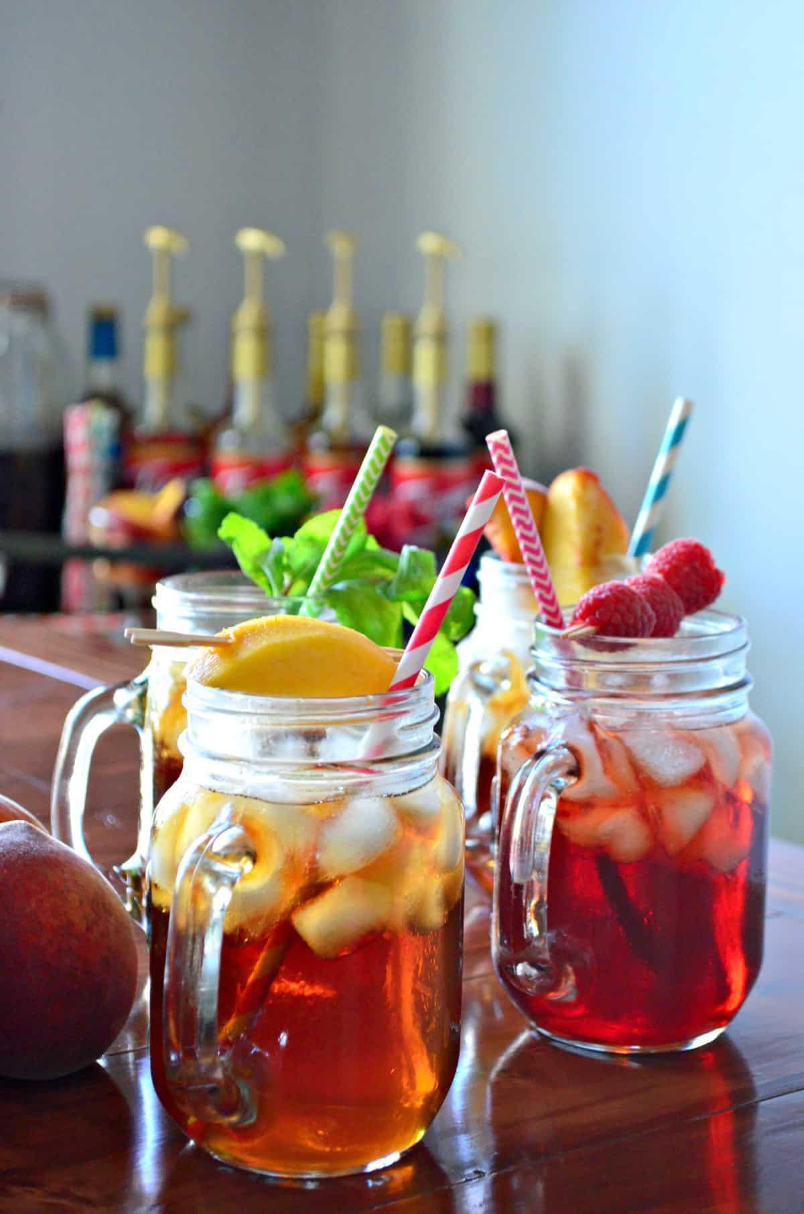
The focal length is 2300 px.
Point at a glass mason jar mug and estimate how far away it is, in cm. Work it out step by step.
Position in the image: (305, 930)
Opposite edges: (298, 1174), (312, 701)
Size in the image = √((312 - 298)² + (1174 - 701)²) = 473 px
Actual size ≈ 12.6 cm
Depth = focal length · actual size / size in the image = 2300 · 12.6 / 473 = 61.3 cm
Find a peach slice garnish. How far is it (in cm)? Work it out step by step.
Position in the image: (294, 659)
Opposite edges: (199, 657), (394, 662)
Size in the image = √((394 - 199)² + (662 - 657)²) = 195 px
Actual size ≈ 5.4 cm
Depth = focal length · actual size / size in the image = 2300 · 5.4 / 195 = 63.7 cm
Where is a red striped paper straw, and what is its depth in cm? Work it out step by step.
Position in the image: (447, 581)
Opposite edges: (398, 689), (493, 475)
Size in the image = √((493 - 398)² + (689 - 475)²) = 234 px
Actual size ≈ 6.5 cm
Depth = focal length · actual size / size in the image = 2300 · 6.5 / 234 = 63.9 cm
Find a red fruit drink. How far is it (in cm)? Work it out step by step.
Position in the image: (633, 841)
Opposite edges: (615, 1049), (651, 641)
Size in the image = √((651 - 615)² + (1049 - 641)²) = 410 px
Actual size ≈ 12.3 cm
Depth = focal length · actual size / size in the image = 2300 · 12.3 / 410 = 69.0 cm
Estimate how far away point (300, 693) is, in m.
0.630
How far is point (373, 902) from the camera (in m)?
0.610
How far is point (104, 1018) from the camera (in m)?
0.668
